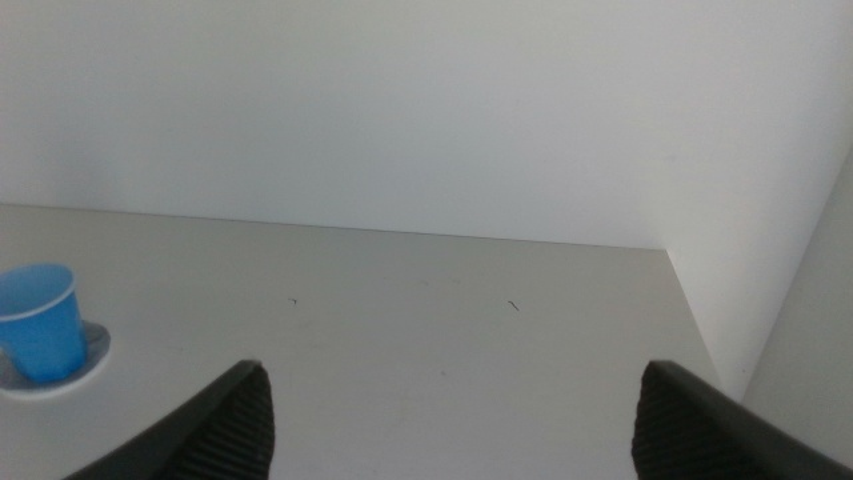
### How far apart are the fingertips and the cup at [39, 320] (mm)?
425 millimeters

